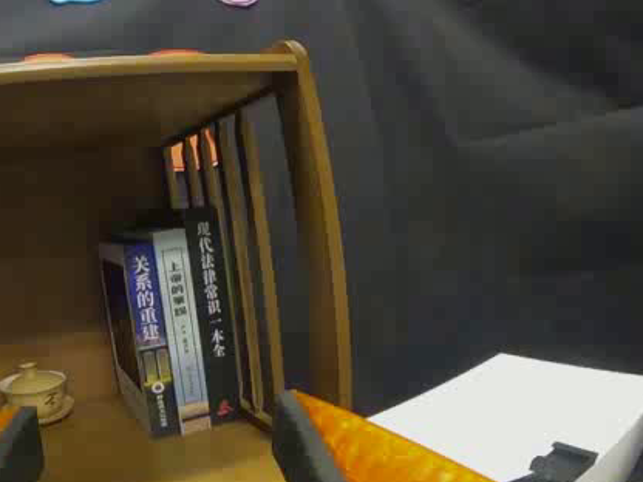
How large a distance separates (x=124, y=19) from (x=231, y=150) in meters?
1.01

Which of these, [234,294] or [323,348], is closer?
[323,348]

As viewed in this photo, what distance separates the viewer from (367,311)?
56.68 inches

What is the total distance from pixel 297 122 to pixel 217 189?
17.5cm

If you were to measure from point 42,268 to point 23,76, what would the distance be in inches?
14.53

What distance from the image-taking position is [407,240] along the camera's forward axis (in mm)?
1427

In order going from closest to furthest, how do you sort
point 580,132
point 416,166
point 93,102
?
point 93,102 → point 580,132 → point 416,166

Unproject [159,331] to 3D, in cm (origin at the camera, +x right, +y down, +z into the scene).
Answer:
(-14.7, 10.0, 45.3)

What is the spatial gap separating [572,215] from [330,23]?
3.362ft

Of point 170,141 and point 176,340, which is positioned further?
point 170,141

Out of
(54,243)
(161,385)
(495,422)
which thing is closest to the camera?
(161,385)

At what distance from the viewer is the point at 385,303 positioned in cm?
147.8

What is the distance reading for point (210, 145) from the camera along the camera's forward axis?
51.9 centimetres

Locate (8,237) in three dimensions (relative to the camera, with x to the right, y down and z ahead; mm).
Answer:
(-363, -1, 512)

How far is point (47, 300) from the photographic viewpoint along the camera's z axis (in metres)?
0.54

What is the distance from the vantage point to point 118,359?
21.91 inches

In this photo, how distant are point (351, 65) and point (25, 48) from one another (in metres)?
0.97

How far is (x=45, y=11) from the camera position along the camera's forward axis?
1.03m

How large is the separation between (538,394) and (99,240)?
28.07 inches

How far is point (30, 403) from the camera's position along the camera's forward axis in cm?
46.0

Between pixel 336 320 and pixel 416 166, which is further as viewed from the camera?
pixel 416 166

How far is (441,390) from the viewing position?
818 mm

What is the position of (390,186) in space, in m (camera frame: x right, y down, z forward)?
(0.205, -0.176, 1.462)
